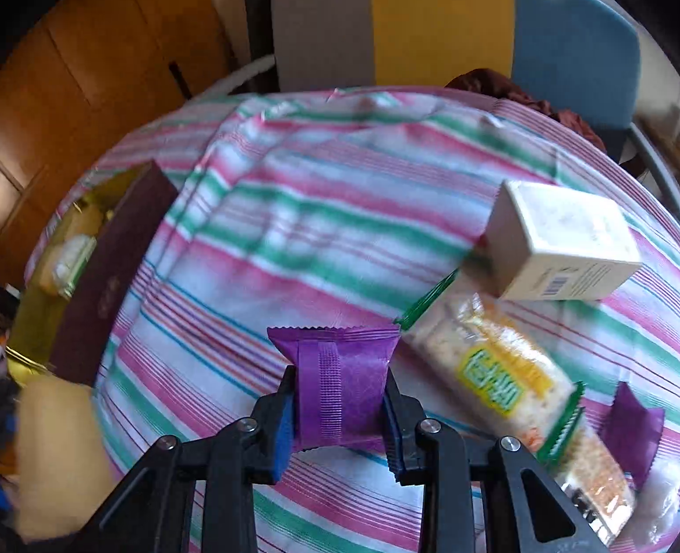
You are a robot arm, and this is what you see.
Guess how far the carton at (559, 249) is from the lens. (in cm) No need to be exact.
10cm.
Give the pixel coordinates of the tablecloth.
(321, 205)
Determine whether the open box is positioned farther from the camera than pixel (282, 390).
Yes.
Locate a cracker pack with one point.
(493, 368)
